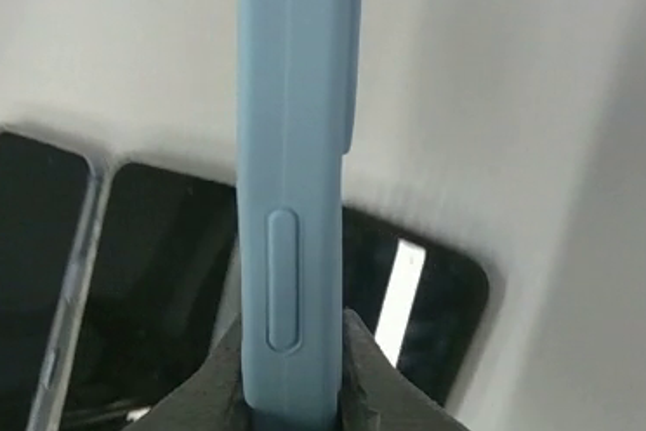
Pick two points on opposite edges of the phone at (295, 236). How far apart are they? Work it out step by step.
Physical size ≈ 1.1 cm
Edge pixels: (240, 236), (341, 236)
Size in pixels = 341 - 240 = 101 px
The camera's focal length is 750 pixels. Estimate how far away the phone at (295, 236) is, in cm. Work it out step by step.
Distance from the camera = focal length × physical size / size in pixels = 750 × 1.1 / 101 = 8.2 cm
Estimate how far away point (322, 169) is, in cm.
8.2
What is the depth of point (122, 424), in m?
0.310
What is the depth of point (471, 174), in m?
0.260
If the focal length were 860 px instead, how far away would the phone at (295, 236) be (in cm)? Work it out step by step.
Distance from the camera = focal length × physical size / size in pixels = 860 × 1.1 / 101 = 9.4 cm
